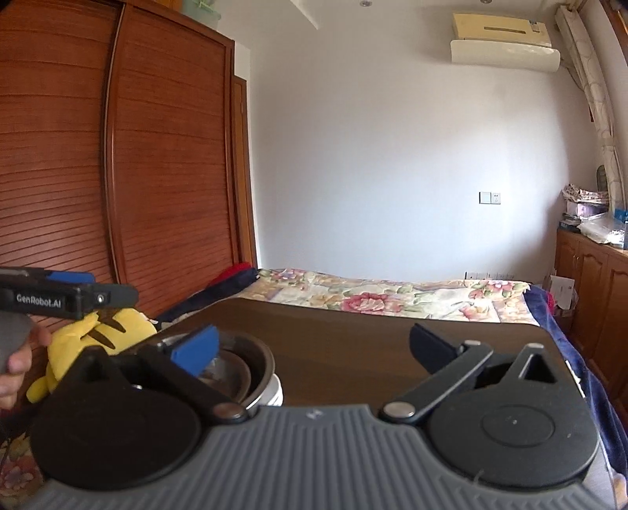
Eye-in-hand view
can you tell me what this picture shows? a gripper is held over a brown board on a bed with some bowls and a yellow plush toy, in a room with a big wooden wardrobe and a white wall.
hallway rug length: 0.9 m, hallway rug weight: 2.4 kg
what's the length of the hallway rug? 0.9 m
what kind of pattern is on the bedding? it has a floral pattern with pink flowers on a pale background.
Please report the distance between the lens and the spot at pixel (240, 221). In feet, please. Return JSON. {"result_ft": 4.8}
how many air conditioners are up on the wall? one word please one
